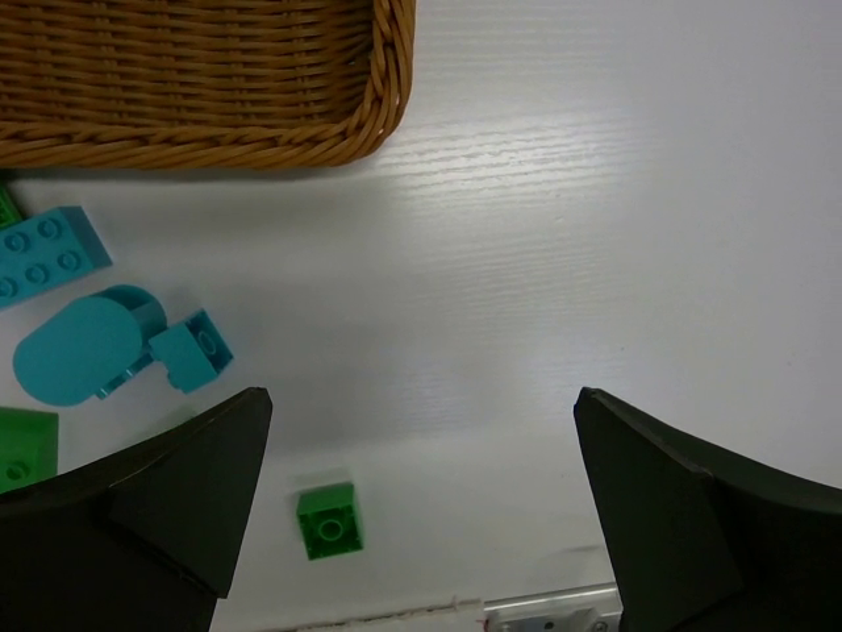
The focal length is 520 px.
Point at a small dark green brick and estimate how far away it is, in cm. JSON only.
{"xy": [329, 516], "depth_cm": 28.5}
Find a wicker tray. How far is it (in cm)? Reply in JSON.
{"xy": [145, 84], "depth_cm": 23.5}
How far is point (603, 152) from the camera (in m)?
0.272
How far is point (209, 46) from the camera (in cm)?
23.5
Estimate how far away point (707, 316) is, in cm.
30.3
